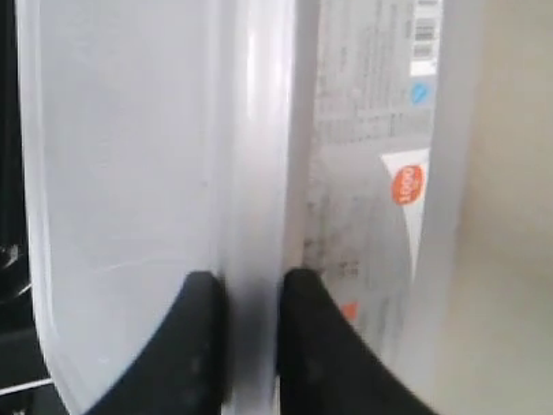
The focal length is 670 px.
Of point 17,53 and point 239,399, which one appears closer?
point 239,399

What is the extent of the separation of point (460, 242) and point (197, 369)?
0.286 feet

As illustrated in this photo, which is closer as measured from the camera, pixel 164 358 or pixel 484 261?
pixel 164 358

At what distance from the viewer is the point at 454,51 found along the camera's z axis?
0.136 meters

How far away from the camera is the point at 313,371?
0.284ft

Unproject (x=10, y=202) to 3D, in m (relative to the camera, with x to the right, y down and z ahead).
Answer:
(-0.106, -0.002, 0.267)

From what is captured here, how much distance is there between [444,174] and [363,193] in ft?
0.072

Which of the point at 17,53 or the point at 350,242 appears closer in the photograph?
the point at 350,242

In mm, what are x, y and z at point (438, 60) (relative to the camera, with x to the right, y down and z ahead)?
(33, -30, 135)

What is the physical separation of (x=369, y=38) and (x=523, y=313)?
0.221ft

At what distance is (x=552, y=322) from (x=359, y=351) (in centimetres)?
6.8

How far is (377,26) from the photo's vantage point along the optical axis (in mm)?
124

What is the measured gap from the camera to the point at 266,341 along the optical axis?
0.111m

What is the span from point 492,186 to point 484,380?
0.150 feet

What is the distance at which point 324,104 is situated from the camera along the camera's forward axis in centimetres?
12.3

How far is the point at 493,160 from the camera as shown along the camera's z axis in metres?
0.144

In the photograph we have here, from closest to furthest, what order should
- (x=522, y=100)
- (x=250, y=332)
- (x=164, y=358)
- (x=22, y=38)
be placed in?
(x=164, y=358), (x=250, y=332), (x=522, y=100), (x=22, y=38)

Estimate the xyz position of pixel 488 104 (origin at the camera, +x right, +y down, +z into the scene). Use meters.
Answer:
(0.044, -0.022, 0.143)

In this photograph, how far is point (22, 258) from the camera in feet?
0.897

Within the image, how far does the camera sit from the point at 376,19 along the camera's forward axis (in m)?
0.123

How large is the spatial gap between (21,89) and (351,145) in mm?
159

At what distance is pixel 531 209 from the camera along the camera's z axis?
140 millimetres

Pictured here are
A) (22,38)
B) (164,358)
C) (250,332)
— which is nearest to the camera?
(164,358)
